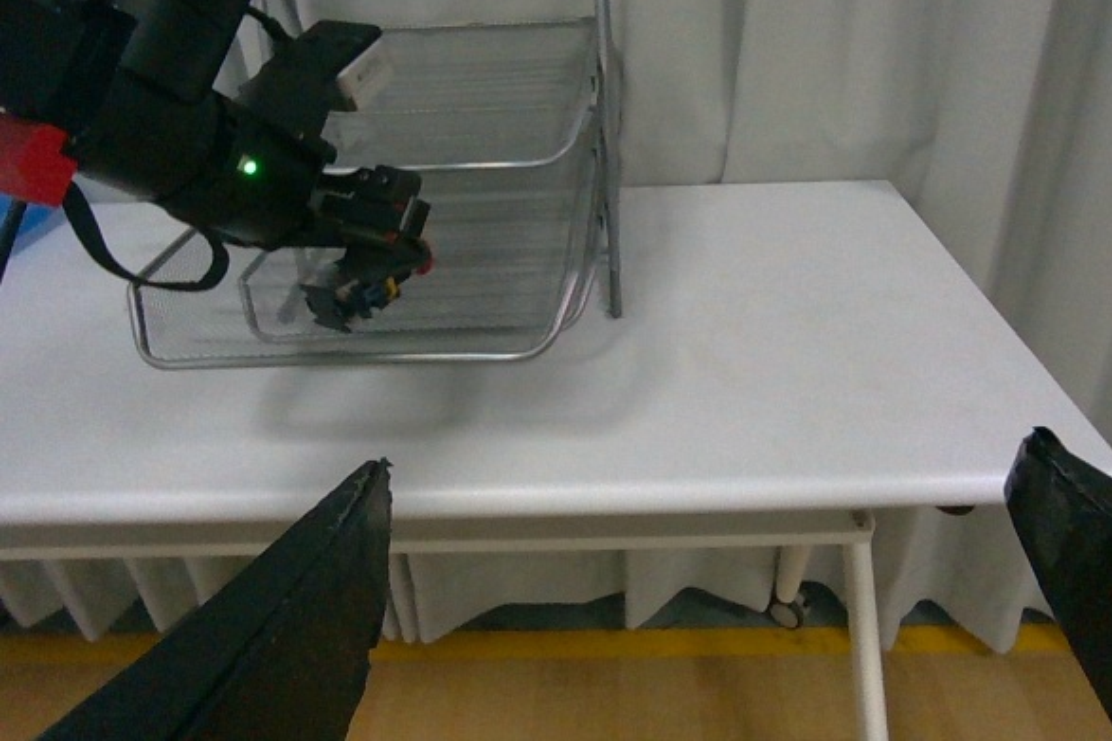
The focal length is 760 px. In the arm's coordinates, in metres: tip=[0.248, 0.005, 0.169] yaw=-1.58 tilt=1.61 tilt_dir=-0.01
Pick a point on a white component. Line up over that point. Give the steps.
White component: pixel (364, 78)
Spot straight below the gripper: below the image
Gap right in the image ≈ -0.124 m
Gap up in the image ≈ 0.281 m
Image right, in the arm's axes = (cos(yaw), sin(yaw)) = (cos(-1.58), sin(-1.58)) = (-0.009, -1.000)
Image up, in the arm's axes = (-sin(yaw), cos(yaw)) = (1.000, -0.009)
Move = gap right × image right + gap up × image up = -0.124 × (-0.009, -1.000) + 0.281 × (1.000, -0.009) = (0.282, 0.121) m
Goal = tip + move = (0.248, 0.005) + (0.282, 0.121) = (0.530, 0.126) m
Length of the move = √(0.282² + 0.121²) = 0.307 m
Lined up to begin with (within 0.02 m)? 0.307 ≥ 0.02, so no
